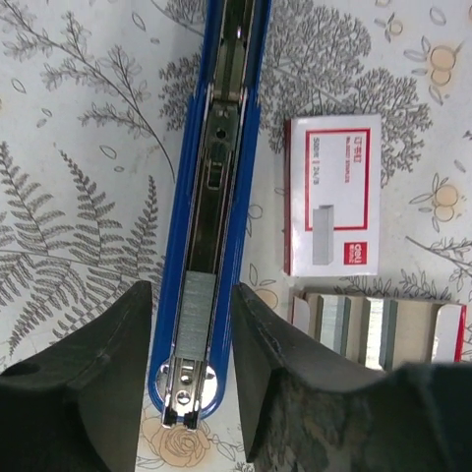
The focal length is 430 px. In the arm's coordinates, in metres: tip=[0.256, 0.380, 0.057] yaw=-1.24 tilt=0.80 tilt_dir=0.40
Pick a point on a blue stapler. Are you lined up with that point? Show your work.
Blue stapler: at (202, 275)
Spot straight below the gripper: (194, 281)
Error right in the image ~ 0.003 m
Error up in the image ~ 0.003 m
Image right, in the arm's axes = (cos(yaw), sin(yaw)) = (cos(-1.24), sin(-1.24)) = (0.325, -0.946)
Image up, in the arm's axes = (-sin(yaw), cos(yaw)) = (0.946, 0.325)
Move = error right * image right + error up * image up = 0.003 * (0.325, -0.946) + 0.003 * (0.946, 0.325) = (0.004, -0.002) m
New position = tip + move = (0.256, 0.380) + (0.004, -0.002) = (0.260, 0.378) m
Distance to move = sqrt(0.004**2 + (-0.002)**2) = 0.004 m
Lined up (within 0.02 m)? 0.004 < 0.02, so yes
